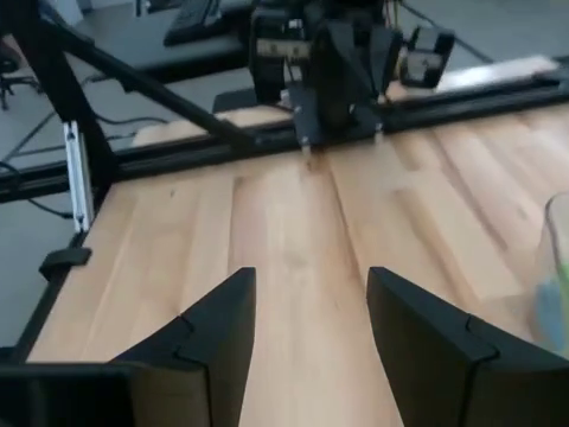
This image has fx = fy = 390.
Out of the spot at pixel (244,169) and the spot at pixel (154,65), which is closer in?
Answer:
spot at pixel (244,169)
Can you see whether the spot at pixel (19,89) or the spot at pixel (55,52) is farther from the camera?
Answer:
spot at pixel (19,89)
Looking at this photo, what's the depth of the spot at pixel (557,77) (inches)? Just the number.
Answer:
23.0
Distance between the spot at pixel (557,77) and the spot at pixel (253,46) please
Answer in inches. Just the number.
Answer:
19.9
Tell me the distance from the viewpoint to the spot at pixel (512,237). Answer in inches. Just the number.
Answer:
15.2
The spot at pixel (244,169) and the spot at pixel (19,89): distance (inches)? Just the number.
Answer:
176.9
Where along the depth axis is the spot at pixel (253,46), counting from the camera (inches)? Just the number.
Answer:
13.6
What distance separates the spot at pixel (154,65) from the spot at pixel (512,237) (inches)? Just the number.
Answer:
30.0
